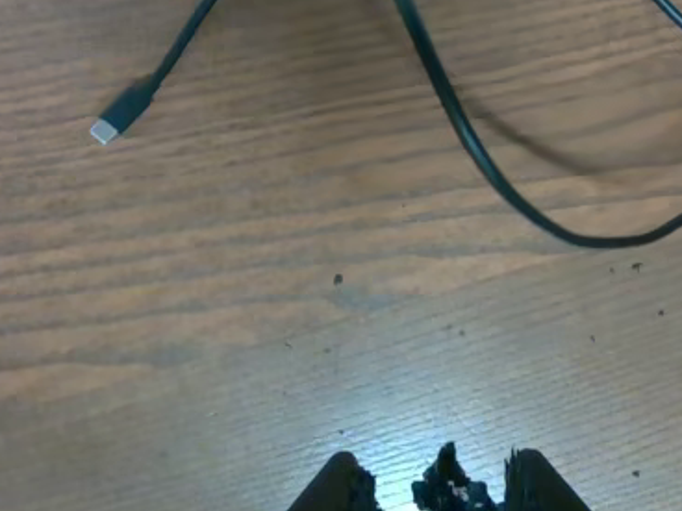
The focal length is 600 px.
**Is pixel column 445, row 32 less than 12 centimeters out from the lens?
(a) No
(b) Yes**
a

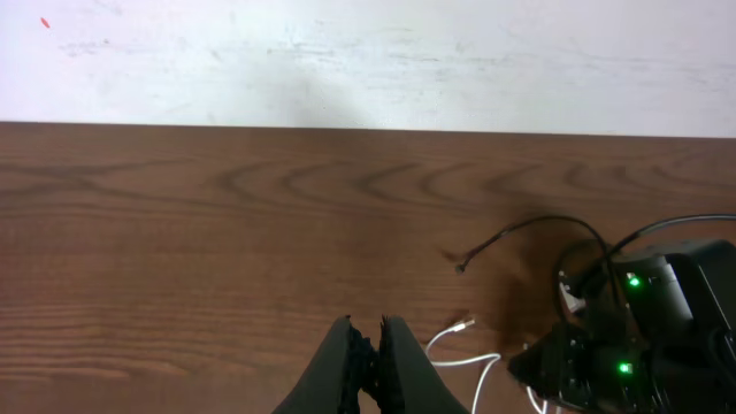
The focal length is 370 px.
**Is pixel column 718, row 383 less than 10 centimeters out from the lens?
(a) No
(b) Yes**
a

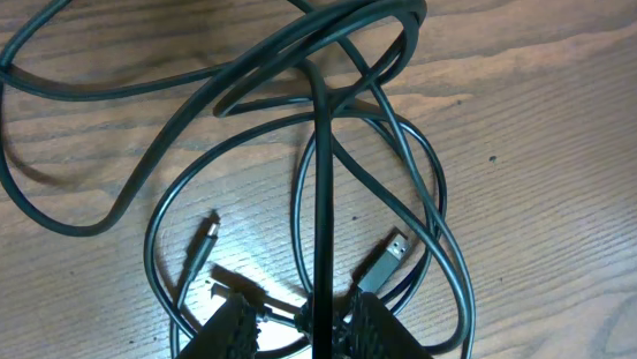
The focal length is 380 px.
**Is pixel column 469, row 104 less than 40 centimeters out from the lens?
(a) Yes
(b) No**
a

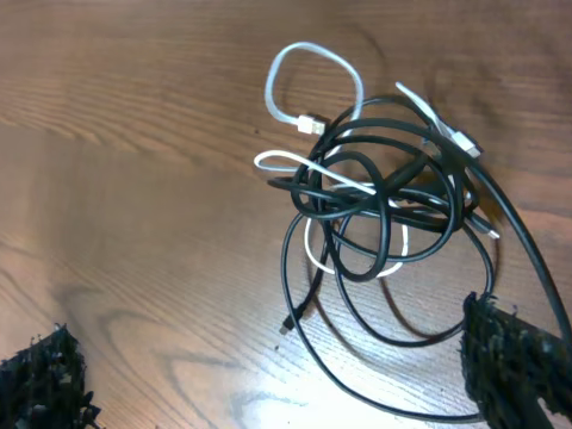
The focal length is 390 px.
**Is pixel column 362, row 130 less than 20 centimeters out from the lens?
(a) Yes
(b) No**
b

